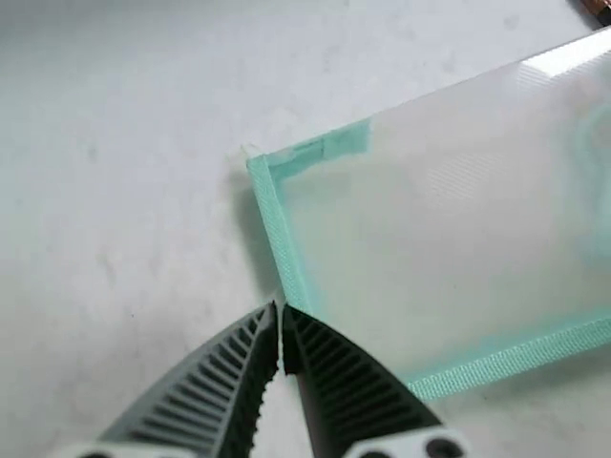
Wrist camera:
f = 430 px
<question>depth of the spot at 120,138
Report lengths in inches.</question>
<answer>9.2</answer>
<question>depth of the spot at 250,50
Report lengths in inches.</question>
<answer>9.5</answer>
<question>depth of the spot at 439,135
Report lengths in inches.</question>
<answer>8.6</answer>
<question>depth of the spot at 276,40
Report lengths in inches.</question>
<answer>9.5</answer>
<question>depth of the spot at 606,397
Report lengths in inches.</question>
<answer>7.0</answer>
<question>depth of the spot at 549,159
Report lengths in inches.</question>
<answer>8.3</answer>
